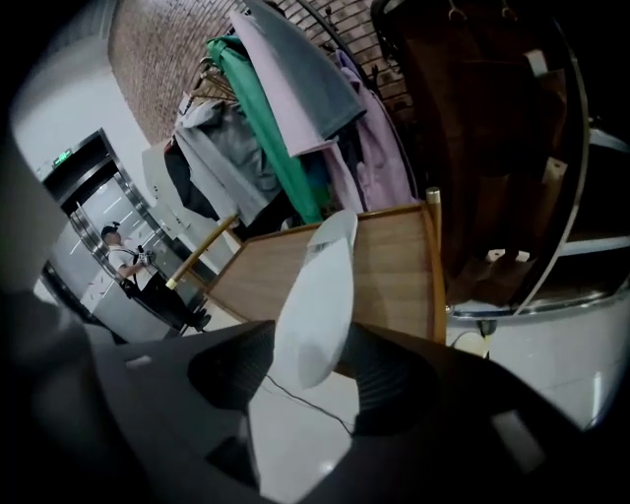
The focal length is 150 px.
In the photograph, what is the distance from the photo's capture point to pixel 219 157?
556mm

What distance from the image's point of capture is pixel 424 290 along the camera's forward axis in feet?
0.503

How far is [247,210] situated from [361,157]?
1.888ft

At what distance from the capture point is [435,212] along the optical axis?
0.208 m

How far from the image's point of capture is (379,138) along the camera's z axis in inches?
11.91

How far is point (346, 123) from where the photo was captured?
22.2 centimetres

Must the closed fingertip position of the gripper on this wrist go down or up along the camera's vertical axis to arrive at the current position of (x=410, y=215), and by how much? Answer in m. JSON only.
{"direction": "up", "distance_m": 0.123}

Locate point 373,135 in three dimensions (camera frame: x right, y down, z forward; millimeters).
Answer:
(149, -299, 309)

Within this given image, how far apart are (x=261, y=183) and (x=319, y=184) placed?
0.495 meters

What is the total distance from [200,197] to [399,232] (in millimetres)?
966

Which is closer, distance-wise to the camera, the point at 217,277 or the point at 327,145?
the point at 327,145

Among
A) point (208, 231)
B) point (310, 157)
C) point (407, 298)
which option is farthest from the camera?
point (208, 231)

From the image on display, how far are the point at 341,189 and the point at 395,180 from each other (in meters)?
0.176

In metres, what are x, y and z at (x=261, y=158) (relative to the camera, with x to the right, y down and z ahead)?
(-0.296, -0.507, 0.707)

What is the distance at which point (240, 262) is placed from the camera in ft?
1.644

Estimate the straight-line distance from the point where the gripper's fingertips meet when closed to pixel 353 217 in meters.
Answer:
0.174

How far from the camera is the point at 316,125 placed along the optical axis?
0.849 feet

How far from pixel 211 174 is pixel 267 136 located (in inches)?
16.49

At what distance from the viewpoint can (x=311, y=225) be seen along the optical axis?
39.2 centimetres

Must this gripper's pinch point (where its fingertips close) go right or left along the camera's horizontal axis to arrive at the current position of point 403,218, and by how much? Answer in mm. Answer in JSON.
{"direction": "right", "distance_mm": 175}

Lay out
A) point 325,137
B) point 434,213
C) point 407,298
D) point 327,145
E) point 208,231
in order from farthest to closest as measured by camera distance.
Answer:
1. point 208,231
2. point 327,145
3. point 325,137
4. point 434,213
5. point 407,298

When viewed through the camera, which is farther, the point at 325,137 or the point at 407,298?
the point at 325,137

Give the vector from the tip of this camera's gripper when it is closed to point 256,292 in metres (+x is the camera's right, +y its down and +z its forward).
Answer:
(-0.130, 0.043, 0.218)

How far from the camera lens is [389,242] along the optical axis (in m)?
0.235

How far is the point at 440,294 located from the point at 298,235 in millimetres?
348

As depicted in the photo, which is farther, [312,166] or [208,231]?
[208,231]

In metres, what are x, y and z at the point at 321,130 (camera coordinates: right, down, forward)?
(0.012, -0.254, 0.260)
